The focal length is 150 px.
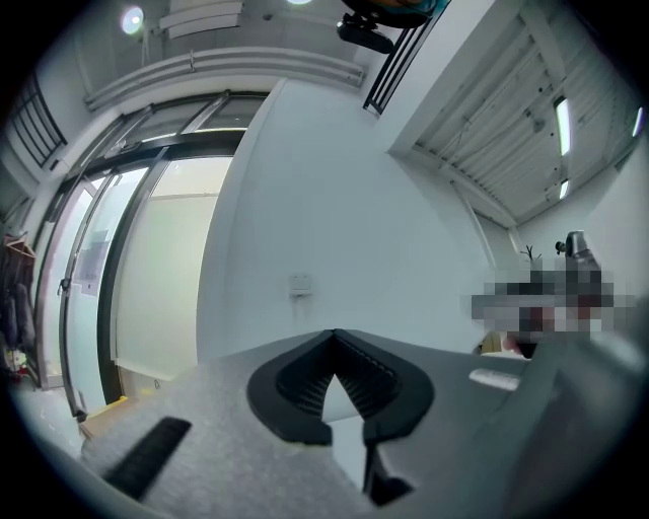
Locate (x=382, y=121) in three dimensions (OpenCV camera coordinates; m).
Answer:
(0.522, -1.262, 1.081)

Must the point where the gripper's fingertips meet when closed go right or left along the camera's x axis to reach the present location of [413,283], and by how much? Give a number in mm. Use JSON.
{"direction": "right", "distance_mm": 432}

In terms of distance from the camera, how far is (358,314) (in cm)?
58.0

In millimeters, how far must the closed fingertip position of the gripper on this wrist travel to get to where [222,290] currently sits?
504

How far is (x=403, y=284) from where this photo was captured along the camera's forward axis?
687 millimetres

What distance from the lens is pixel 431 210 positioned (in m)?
0.995

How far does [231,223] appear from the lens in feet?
1.801

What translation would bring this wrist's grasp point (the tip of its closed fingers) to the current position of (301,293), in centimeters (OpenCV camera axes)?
(-9.4, 7.3, 41.6)

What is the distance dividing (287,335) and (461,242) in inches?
54.99

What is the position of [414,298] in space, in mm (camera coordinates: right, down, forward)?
(432, 202, 678)

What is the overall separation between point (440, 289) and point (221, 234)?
1117 mm

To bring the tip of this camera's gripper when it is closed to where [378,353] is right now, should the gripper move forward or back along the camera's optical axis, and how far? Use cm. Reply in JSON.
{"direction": "back", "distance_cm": 3.6}

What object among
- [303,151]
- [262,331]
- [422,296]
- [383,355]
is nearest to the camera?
[383,355]

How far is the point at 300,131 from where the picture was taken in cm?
90.3

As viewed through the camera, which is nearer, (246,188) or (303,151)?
(246,188)

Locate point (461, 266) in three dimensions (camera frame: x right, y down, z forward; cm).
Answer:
(98.3, 6.2, 89.3)

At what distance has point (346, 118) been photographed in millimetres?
1198

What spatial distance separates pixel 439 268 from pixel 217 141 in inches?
73.97

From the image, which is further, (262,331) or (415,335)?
(415,335)

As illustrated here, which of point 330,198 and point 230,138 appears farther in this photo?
point 230,138

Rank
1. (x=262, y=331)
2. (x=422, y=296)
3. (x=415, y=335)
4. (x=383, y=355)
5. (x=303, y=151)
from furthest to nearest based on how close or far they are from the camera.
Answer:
1. (x=303, y=151)
2. (x=422, y=296)
3. (x=415, y=335)
4. (x=262, y=331)
5. (x=383, y=355)

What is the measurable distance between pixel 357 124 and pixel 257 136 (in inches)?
39.84

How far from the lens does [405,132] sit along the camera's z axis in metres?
0.938

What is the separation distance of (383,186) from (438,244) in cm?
53.2

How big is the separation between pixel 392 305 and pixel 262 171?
905 mm

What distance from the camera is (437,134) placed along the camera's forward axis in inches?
42.10

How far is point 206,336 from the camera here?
0.387 meters
